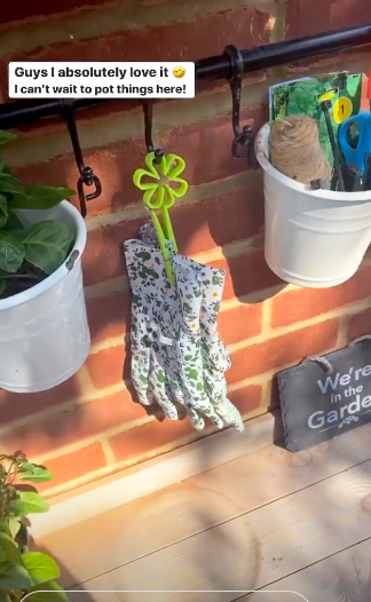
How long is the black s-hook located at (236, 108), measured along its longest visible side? 14.2 cm
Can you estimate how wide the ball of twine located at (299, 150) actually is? 6.1 cm
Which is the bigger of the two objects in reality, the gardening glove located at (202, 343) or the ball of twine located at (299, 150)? the gardening glove
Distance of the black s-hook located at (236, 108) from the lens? 117.3 cm
